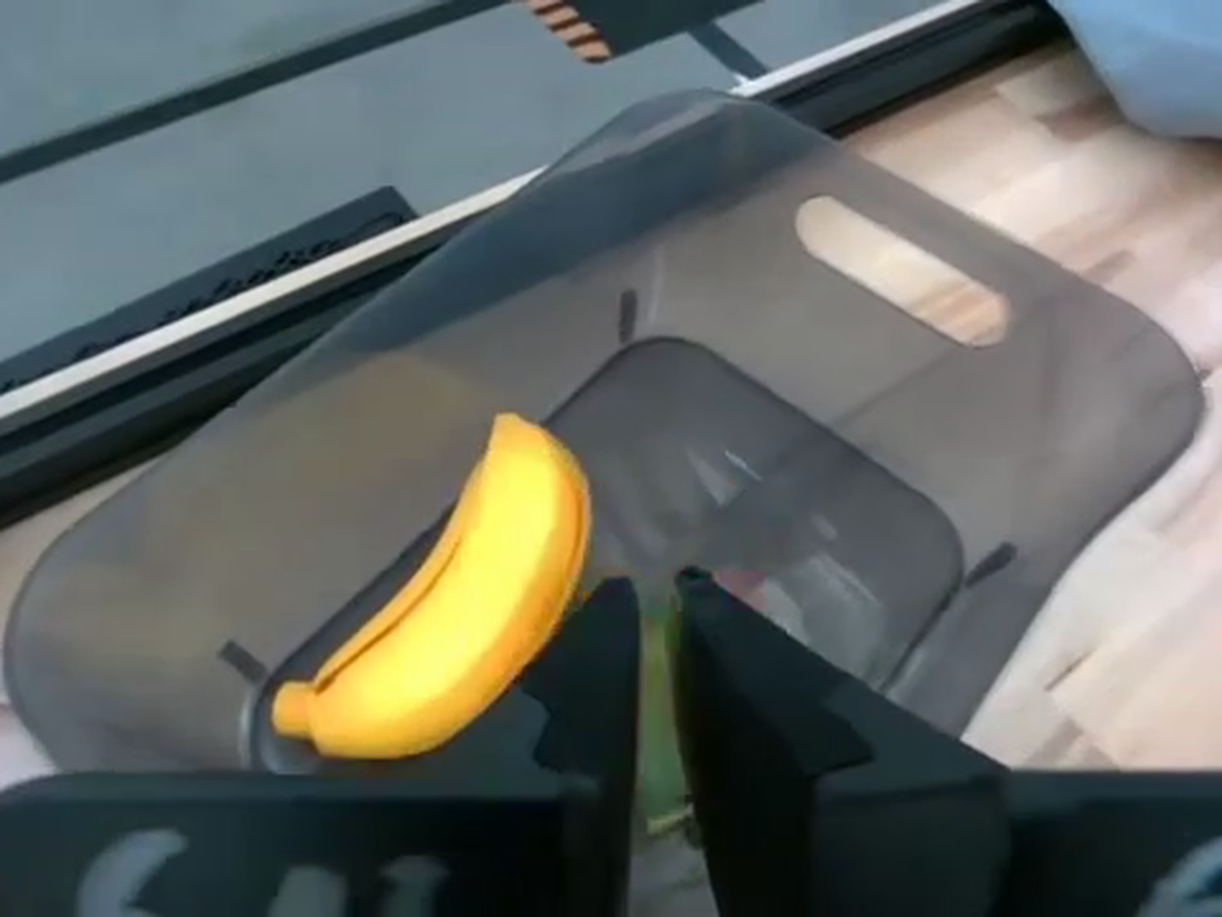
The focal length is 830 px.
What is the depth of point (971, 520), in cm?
23.5
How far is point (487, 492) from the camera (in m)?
0.203
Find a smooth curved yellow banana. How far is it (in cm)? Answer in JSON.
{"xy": [444, 592], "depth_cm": 18.9}
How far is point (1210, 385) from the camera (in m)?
0.263
